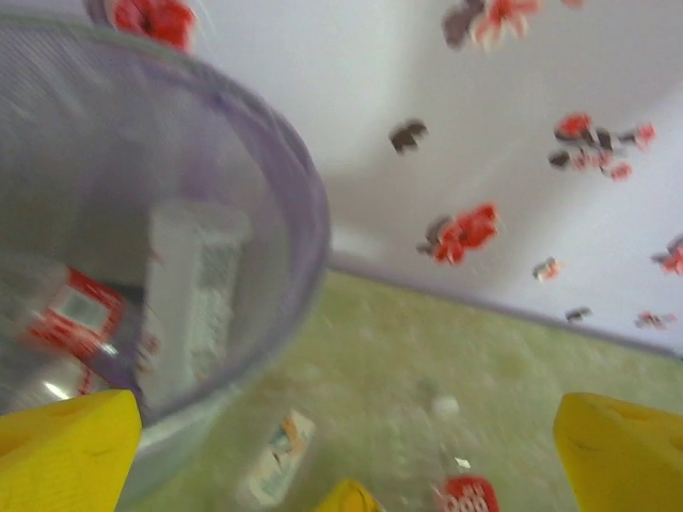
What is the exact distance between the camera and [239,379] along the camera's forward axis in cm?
19.0

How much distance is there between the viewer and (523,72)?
1.286 feet

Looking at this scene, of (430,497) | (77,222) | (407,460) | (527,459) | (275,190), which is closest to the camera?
(275,190)

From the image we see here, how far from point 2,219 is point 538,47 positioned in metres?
0.458

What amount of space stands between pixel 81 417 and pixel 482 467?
0.509 metres

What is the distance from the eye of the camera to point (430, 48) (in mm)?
377

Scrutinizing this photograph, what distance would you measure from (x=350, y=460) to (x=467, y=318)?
28.7 cm

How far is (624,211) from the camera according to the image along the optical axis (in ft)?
1.711

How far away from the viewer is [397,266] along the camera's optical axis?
1.981 feet

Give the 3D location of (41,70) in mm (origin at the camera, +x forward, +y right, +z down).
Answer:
(264, -191, -118)

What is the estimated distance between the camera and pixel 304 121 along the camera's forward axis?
0.433m

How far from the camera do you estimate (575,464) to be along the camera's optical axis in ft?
0.284

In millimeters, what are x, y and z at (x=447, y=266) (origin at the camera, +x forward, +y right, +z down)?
(603, 153, 15)

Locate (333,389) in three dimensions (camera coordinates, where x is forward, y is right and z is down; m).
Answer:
(0.477, -0.009, 0.153)

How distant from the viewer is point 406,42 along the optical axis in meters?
0.373

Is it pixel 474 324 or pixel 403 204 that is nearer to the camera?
pixel 403 204

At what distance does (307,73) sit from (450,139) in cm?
16.5

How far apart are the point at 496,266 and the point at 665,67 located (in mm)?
297

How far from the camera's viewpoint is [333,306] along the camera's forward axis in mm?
548

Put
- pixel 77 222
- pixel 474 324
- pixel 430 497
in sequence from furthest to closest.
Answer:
1. pixel 474 324
2. pixel 430 497
3. pixel 77 222

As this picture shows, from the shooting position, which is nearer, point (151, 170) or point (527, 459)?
point (151, 170)

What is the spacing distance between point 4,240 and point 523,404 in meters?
0.597

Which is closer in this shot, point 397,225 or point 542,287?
point 397,225
